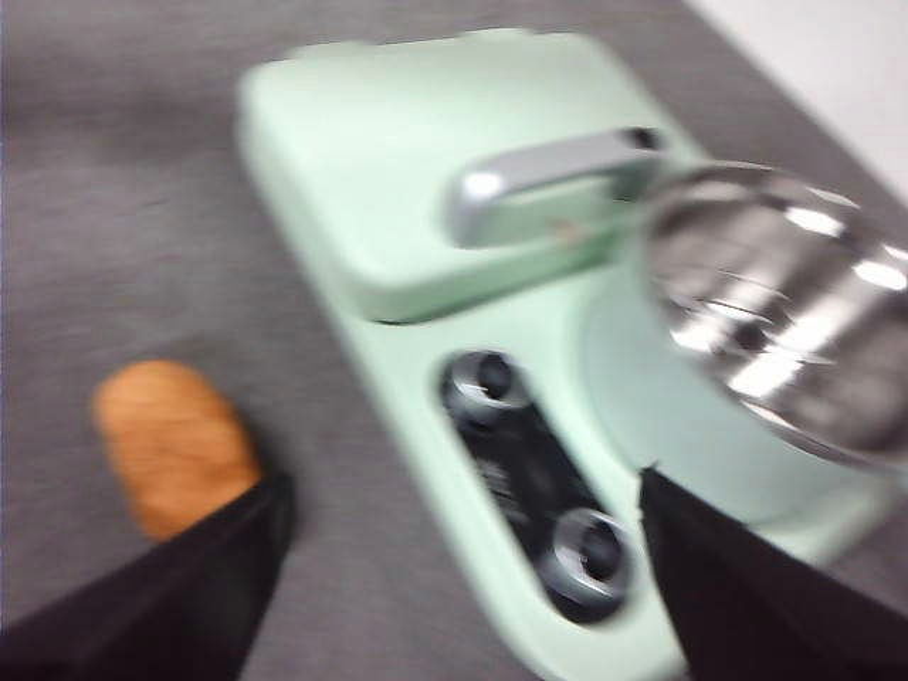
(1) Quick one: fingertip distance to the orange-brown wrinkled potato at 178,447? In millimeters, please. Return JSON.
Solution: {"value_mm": 200}
